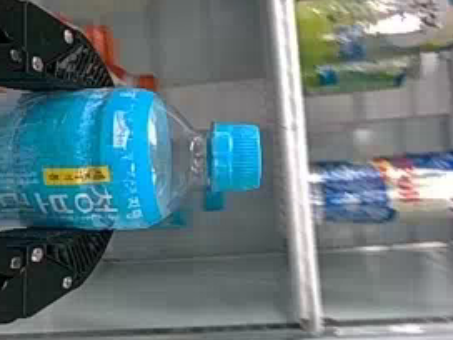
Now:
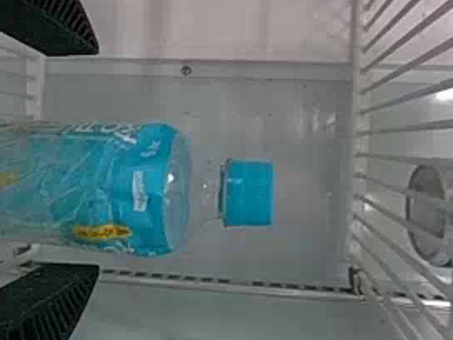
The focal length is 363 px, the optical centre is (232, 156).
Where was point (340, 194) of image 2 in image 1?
[275, 200]
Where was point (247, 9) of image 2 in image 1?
[211, 106]
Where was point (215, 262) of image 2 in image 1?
[210, 247]
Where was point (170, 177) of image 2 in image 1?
moved
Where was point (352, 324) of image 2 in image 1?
[278, 261]
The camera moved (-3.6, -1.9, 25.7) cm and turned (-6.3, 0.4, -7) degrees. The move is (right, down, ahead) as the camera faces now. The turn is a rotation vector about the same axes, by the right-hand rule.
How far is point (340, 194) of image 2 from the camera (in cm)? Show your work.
In image 1: (275, 200)
Lens distortion: small
Without the rotation = (275, 200) rotated by (6.3, -0.4, 7) degrees = (269, 165)
Parallax in x = 269 − 340 = -71 px
Pixels from centre = 269 − 232 = 37 px
Depth = (focal length × move right − pixels from centre × move ahead) ÷ parallax = (363 × (-3.6) − 37 × 25.7) ÷ (-71) = (-1306.8 − 950.9) ÷ (-71) = -2257.7 ÷ (-71) = 31.8 cm
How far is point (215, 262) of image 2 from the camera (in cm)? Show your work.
In image 1: (210, 247)
Lens distortion: small
Without the rotation = (210, 247) rotated by (6.3, -0.4, 7) degrees = (200, 202)
Parallax in y = 202 − 262 = -60 px
Pixels from centre = 202 − 156 = 46 px
Depth = (focal length × move down − pixels from centre × move ahead) ÷ parallax = (363 × (-1.9) − 46 × 25.7) ÷ (-60) = (-689.7 − 1182.2) ÷ (-60) = -1871.9 ÷ (-60) = 31.2 cm
